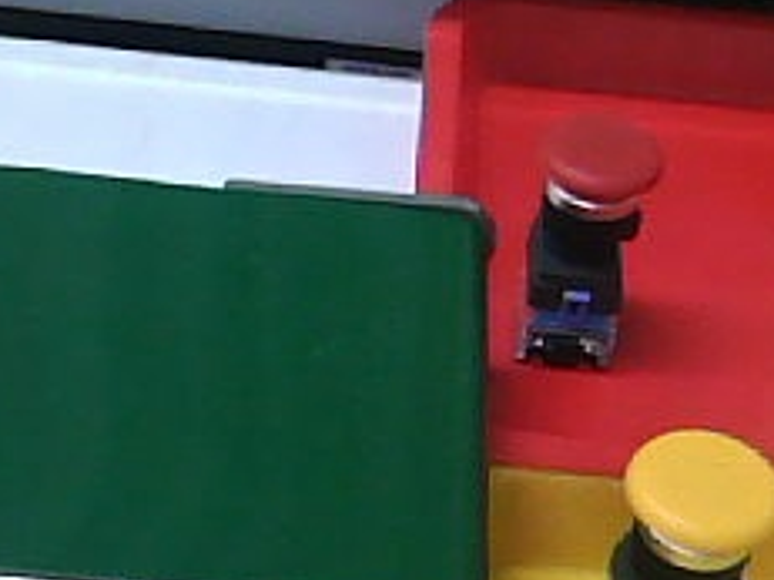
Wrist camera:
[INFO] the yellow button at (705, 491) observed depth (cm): 39
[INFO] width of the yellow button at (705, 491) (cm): 4
